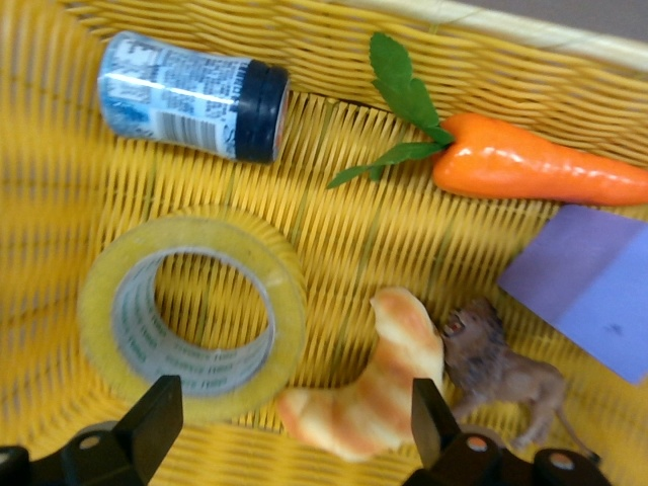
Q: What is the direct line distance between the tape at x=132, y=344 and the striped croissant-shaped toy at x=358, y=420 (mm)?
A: The distance is about 134 millimetres.
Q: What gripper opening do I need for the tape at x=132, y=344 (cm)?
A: 11.3 centimetres or so.
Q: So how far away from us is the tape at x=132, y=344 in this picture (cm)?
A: Its depth is about 20.8 centimetres.
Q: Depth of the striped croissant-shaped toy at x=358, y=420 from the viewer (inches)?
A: The striped croissant-shaped toy at x=358, y=420 sits about 8.9 inches away.
